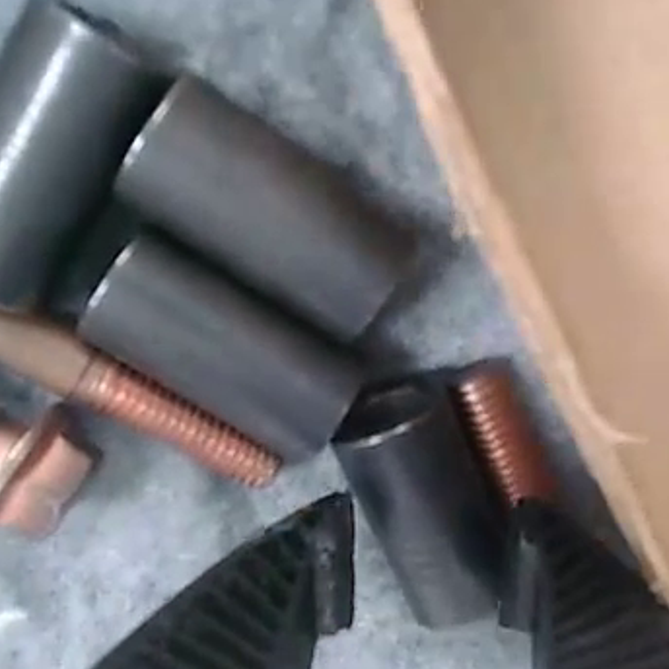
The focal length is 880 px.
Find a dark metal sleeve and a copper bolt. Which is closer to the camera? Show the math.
Dark metal sleeve: pixel (211, 174), depth ≈ 11.7 cm
Copper bolt: pixel (494, 417), depth ≈ 14.3 cm
Compare the depths: 11.7 < 14.3
Answer: dark metal sleeve
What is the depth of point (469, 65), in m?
0.126
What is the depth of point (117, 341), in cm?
12.1
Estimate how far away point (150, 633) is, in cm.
9.9
